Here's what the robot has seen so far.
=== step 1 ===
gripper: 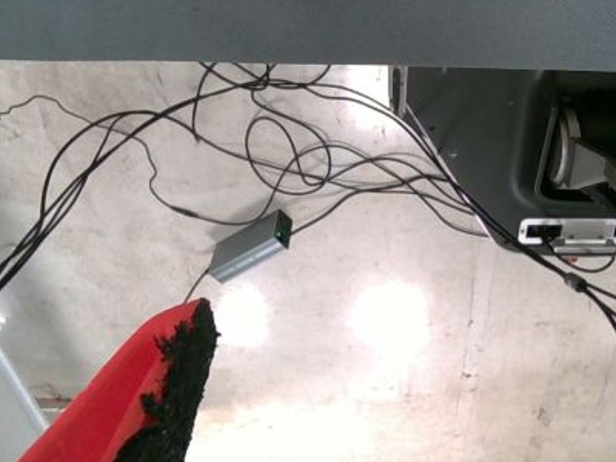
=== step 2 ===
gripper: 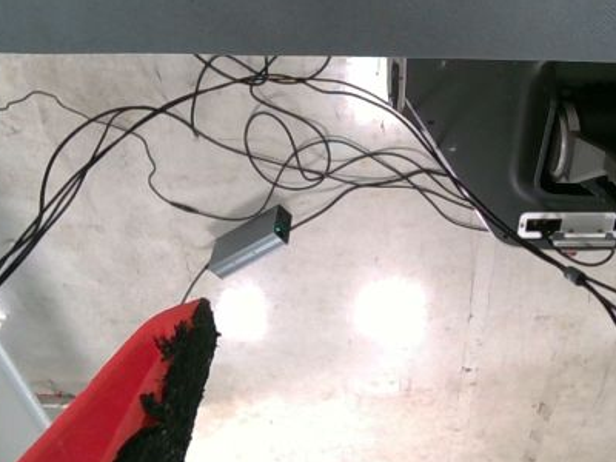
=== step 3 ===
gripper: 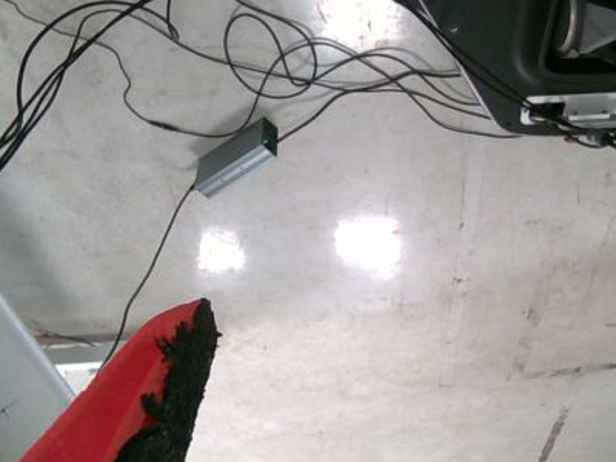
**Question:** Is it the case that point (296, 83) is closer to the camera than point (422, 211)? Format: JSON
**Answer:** {"estimate": true}

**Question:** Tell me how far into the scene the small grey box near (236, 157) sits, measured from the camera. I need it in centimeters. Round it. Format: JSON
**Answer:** {"estimate_cm": 134}

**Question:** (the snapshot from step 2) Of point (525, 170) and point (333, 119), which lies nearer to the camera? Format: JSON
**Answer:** {"estimate": "point (525, 170)"}

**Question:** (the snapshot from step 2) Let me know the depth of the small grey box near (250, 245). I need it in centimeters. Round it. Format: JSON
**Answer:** {"estimate_cm": 141}

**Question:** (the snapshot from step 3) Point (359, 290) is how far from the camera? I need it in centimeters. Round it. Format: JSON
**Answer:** {"estimate_cm": 189}

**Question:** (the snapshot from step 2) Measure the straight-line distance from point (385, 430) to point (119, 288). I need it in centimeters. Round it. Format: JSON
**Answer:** {"estimate_cm": 105}

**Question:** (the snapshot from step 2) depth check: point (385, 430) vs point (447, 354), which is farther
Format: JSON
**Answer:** {"estimate": "point (385, 430)"}

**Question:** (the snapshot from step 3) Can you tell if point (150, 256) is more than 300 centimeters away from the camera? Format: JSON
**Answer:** {"estimate": false}

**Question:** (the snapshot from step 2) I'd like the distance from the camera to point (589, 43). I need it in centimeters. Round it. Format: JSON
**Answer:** {"estimate_cm": 19}

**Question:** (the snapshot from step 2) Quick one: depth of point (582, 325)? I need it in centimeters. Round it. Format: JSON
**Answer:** {"estimate_cm": 169}

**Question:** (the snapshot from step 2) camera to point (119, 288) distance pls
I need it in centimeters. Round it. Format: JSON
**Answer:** {"estimate_cm": 174}

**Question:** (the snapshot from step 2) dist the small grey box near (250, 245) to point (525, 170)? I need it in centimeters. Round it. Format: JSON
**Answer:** {"estimate_cm": 70}

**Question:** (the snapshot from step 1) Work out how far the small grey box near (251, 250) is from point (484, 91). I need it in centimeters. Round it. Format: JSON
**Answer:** {"estimate_cm": 72}

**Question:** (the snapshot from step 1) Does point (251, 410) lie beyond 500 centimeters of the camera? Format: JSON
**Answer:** {"estimate": false}

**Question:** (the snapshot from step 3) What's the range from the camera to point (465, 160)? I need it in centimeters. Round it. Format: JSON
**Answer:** {"estimate_cm": 148}

